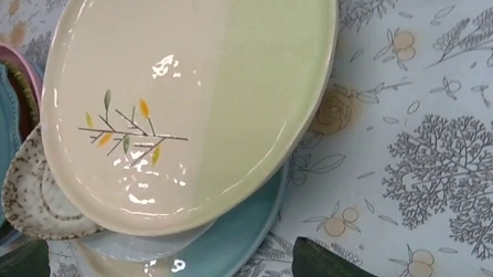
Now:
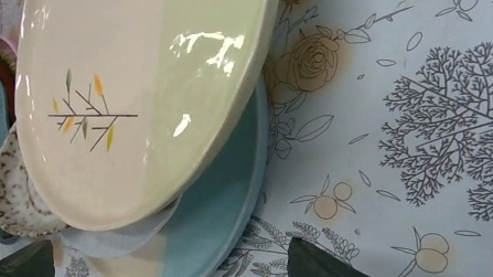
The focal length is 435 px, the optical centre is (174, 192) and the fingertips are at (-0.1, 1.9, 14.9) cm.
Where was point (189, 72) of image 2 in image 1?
[246, 111]
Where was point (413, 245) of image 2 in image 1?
[406, 258]
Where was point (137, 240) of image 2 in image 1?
[171, 247]
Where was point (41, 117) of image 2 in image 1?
[70, 129]
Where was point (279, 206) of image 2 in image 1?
[292, 224]
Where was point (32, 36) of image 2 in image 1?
[62, 54]
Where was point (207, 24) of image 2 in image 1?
[266, 77]
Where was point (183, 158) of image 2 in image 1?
[240, 179]
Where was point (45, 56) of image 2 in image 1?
[78, 74]
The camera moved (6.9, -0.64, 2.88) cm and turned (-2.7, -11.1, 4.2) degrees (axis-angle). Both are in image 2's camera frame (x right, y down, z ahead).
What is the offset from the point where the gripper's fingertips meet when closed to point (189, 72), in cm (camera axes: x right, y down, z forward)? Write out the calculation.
In image 1: (246, 111)
Lens distortion: small
Corrected for the turn = (246, 111) rotated by (2.7, 11.1, -4.2) degrees = (330, 76)
Shift in x = 330 - 189 = 141 px
Pixels from centre = 330 - 174 = 156 px
Depth = (focal length · move right - pixels from centre · move ahead) / shift = (435 · 6.9 - 156 · 2.88) / 141 = (3001.5 - 449.28) / 141 = 2552.22 / 141 = 18.1 cm
Right of the camera = (x - centre x) · depth / focal length = (189 - 174) · 18.1 / 435 = 0.6 cm
Down from the camera = (y - centre y) · depth / focal length = (72 - 192) · 18.1 / 435 = -5.0 cm
From the fingertips = (right, down, depth) - fingertips = (0.6, -5.0, 18.1) - (-0.1, 1.9, 14.9) = (0.7, -6.9, 3.2) cm
Is that point where the fingertips would close? no
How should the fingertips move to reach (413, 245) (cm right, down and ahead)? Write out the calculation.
In image 1: (406, 258)
Lens distortion: small
Corrected for the turn = (406, 258) rotated by (2.7, 11.1, -4.2) degrees = (531, 222)
Shift in x = 531 - 413 = 118 px
Pixels from centre = 531 - 174 = 357 px
Depth = (focal length · move right - pixels from centre · move ahead) / shift = (435 · 6.9 - 357 · 2.88) / 118 = (3001.5 - 1028.16) / 118 = 1973.34 / 118 = 16.7 cm
Right of the camera = (x - centre x) · depth / focal length = (413 - 174) · 16.7 / 435 = 9.2 cm
Down from the camera = (y - centre y) · depth / focal length = (245 - 192) · 16.7 / 435 = 2.0 cm
From the fingertips = (right, down, depth) - fingertips = (9.2, 2.0, 16.7) - (-0.1, 1.9, 14.9) = (9.3, 0.1, 1.8) cm
Is that point where the fingertips would close? no
